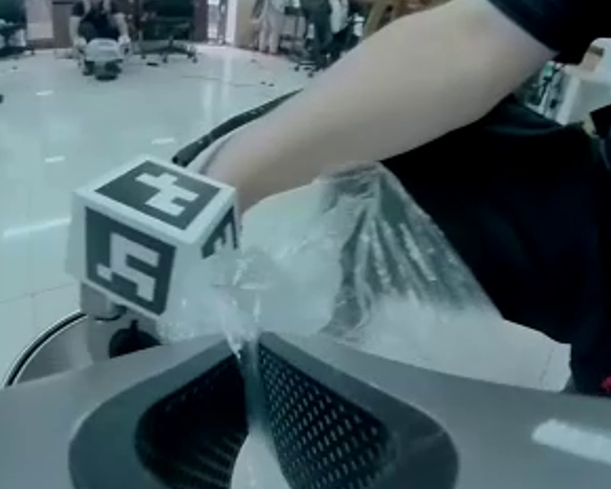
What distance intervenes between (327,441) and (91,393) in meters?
0.06

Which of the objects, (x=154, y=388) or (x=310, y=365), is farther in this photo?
(x=310, y=365)

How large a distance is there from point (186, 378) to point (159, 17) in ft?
13.38

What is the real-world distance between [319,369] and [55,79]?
3.01m

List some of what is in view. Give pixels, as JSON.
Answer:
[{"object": "bag", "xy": [403, 251]}]

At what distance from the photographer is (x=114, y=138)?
1.24m

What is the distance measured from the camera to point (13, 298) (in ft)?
1.78

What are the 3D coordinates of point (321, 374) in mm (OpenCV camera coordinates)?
(5, 37, 90)

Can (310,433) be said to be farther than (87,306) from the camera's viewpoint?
No

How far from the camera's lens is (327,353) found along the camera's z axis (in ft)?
0.34

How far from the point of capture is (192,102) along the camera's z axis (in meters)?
1.88

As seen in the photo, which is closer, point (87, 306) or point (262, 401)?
point (262, 401)

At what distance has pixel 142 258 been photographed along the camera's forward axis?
13.4cm

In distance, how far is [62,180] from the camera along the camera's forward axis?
2.962 ft

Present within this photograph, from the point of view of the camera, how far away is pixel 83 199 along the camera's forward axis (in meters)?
0.12

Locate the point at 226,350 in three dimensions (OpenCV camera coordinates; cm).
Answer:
(-2.4, 3.5, 10.0)

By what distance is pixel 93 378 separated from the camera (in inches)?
2.81

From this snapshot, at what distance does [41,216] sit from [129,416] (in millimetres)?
1019
